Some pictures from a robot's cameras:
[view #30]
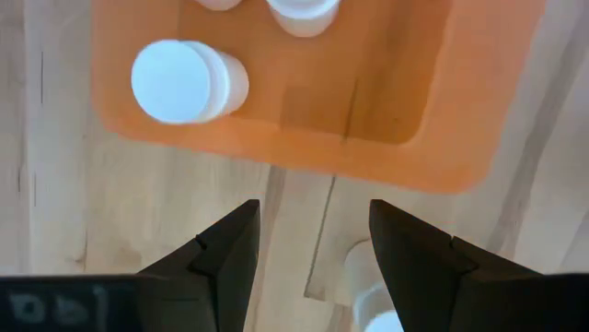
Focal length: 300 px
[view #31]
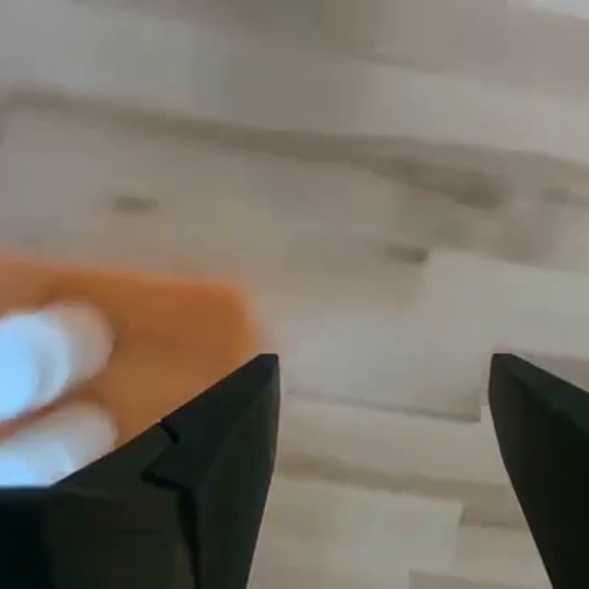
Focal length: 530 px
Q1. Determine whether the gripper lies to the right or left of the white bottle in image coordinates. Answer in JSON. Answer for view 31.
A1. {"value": "right"}

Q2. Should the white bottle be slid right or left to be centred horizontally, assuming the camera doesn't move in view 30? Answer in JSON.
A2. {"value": "right"}

